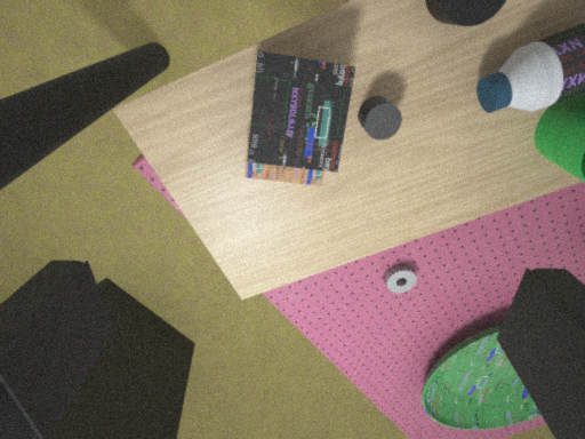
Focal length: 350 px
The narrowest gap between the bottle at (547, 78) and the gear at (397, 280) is 193 millimeters.
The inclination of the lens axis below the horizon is 57°.
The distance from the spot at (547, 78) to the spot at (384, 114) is 121 millimeters.
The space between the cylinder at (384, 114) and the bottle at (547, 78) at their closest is 71 millimeters.
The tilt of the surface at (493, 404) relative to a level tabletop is 26°.
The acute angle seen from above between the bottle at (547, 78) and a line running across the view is 21°.
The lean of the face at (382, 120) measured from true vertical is 90°.
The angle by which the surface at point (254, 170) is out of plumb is 90°.
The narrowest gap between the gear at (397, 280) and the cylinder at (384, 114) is 175 millimeters.
